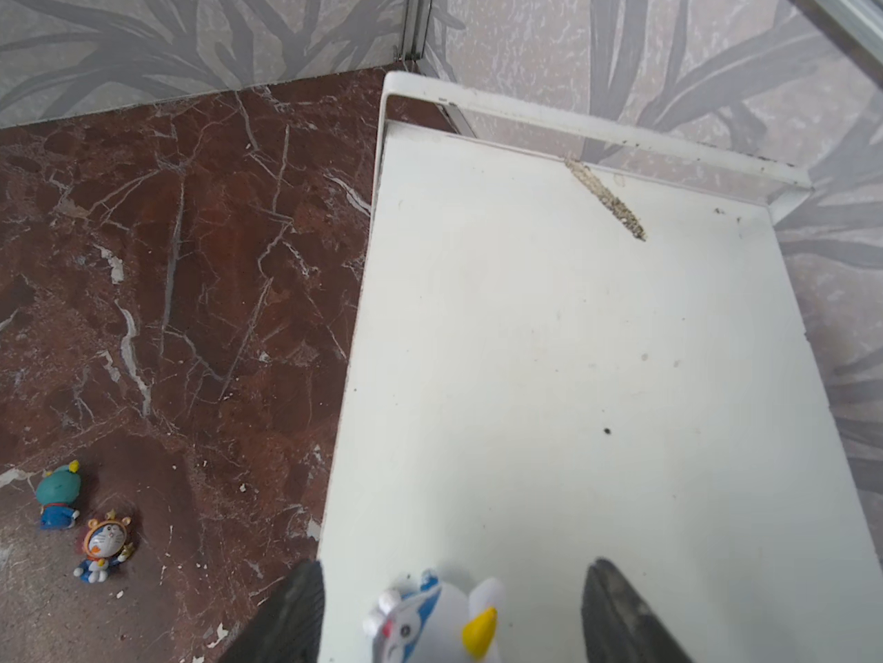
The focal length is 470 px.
If something struck the teal figurine at pixel column 58, row 489 on its right as seen in the photo, would the teal figurine at pixel column 58, row 489 move toward the middle or the edge of the frame?
the edge

In the camera view, which side of the teal figurine at pixel column 58, row 489, right or left, faces away from the gripper?
left

